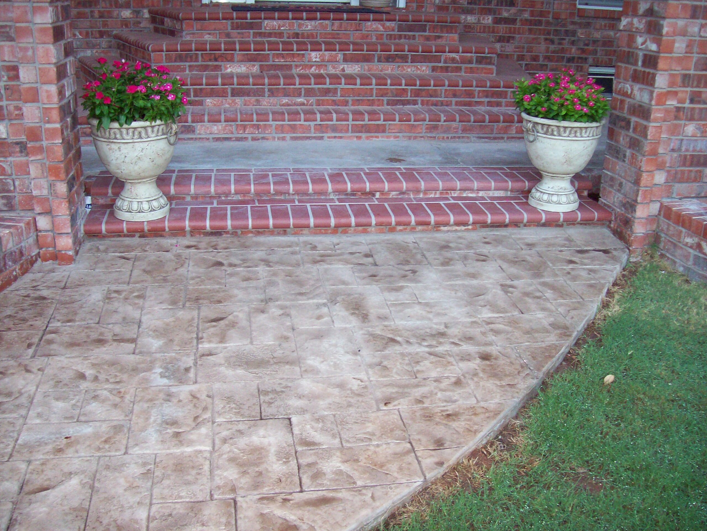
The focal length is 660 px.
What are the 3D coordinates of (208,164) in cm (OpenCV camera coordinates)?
(-105, -73, 475)

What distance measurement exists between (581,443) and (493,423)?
1.04 feet

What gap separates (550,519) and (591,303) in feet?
5.17

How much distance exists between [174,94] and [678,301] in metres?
2.99

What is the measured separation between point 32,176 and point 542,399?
2813mm

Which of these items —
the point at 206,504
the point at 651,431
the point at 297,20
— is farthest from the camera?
the point at 297,20

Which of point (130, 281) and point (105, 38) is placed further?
point (105, 38)

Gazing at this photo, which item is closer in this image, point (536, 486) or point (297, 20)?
point (536, 486)

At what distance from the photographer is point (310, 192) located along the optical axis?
439cm

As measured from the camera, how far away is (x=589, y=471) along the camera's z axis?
89.3 inches

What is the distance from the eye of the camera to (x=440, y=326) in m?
3.13

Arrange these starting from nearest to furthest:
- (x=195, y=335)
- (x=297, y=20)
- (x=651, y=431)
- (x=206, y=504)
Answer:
(x=206, y=504) → (x=651, y=431) → (x=195, y=335) → (x=297, y=20)

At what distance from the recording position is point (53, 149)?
3.48m

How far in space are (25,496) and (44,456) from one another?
0.61ft

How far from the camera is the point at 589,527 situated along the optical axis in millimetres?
2031

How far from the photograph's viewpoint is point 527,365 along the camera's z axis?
2.83 metres

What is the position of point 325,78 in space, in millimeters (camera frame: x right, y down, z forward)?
(-245, -1605, 5652)

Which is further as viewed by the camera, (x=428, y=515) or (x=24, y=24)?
(x=24, y=24)

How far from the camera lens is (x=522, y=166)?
4957 mm

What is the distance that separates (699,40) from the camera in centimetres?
370

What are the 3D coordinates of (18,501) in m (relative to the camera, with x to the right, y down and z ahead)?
(-1.03, 0.73, 2.03)

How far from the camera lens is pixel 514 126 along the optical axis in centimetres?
566

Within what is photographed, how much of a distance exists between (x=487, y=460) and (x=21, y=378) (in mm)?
1838
